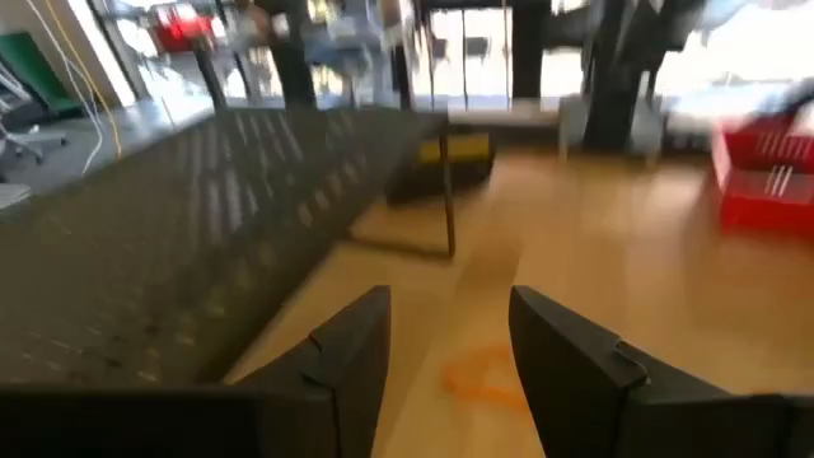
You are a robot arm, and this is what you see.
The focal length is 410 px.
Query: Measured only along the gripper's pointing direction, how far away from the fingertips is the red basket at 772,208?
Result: 254 millimeters ahead.
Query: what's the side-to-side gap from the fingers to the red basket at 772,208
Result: 311 millimeters to the right, approximately.
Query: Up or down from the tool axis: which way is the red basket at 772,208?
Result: Move down.
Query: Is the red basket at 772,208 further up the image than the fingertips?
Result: Yes.
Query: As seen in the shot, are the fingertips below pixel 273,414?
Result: No.
